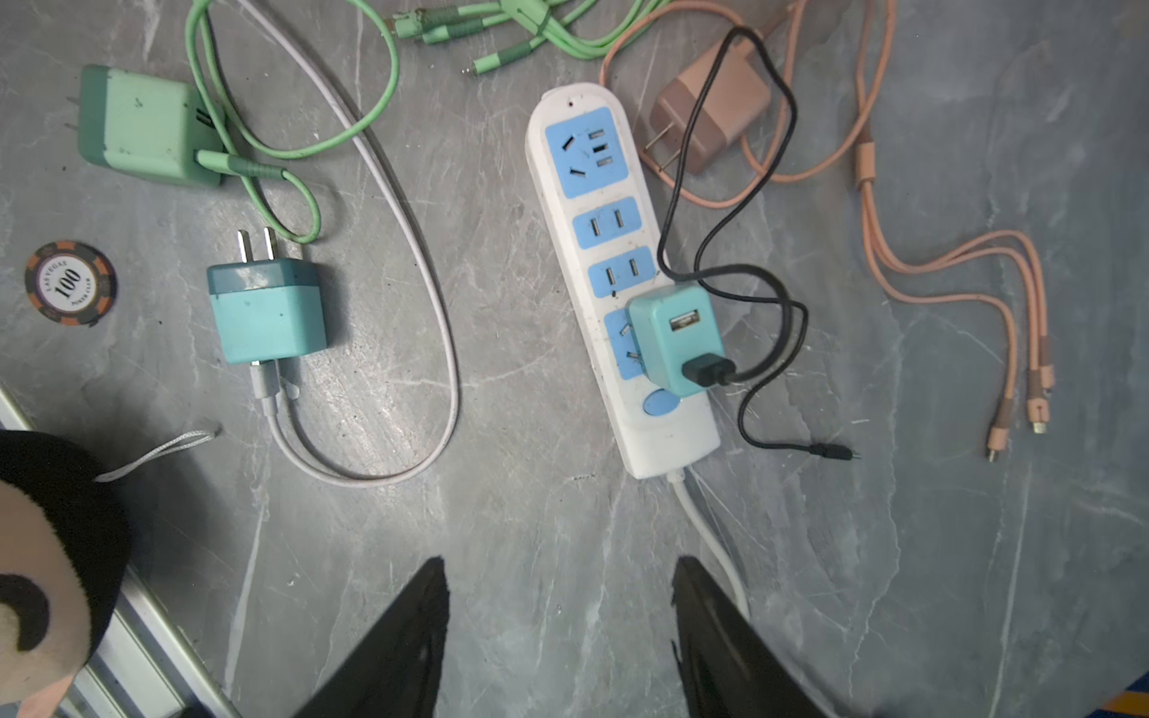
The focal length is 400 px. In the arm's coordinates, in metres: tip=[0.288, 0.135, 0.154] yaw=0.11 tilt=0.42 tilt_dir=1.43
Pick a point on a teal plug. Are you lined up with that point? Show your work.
Teal plug: at (265, 295)
Where the gripper would land: (537, 427)
Error right in the image ≈ -0.132 m
Error up in the image ≈ 0.068 m
Image right, in the arm's axes = (cos(yaw), sin(yaw)) = (cos(0.11), sin(0.11)) = (0.994, 0.110)
Image up, in the arm's axes = (-sin(yaw), cos(yaw)) = (-0.110, 0.994)
Move = error right × image right + error up × image up = -0.132 × (0.994, 0.110) + 0.068 × (-0.110, 0.994) = (-0.139, 0.053) m
New position = tip + move = (0.288, 0.135) + (-0.139, 0.053) = (0.149, 0.188) m
Length of the move = √((-0.139)² + 0.053²) = 0.149 m
Lined up (within 0.02 m)? 0.149 ≥ 0.02, so no
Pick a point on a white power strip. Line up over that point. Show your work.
White power strip: at (580, 143)
Where the gripper would land: (537, 427)
Error right in the image ≈ 0.018 m
Error up in the image ≈ 0.139 m
Image right, in the arm's axes = (cos(yaw), sin(yaw)) = (cos(0.11), sin(0.11)) = (0.994, 0.110)
Image up, in the arm's axes = (-sin(yaw), cos(yaw)) = (-0.110, 0.994)
Move = error right × image right + error up × image up = 0.018 × (0.994, 0.110) + 0.139 × (-0.110, 0.994) = (0.003, 0.140) m
New position = tip + move = (0.288, 0.135) + (0.003, 0.140) = (0.291, 0.275) m
Length of the move = √(0.003² + 0.140²) = 0.140 m
Lined up already (within 0.02 m)? 0.140 ≥ 0.02, so no
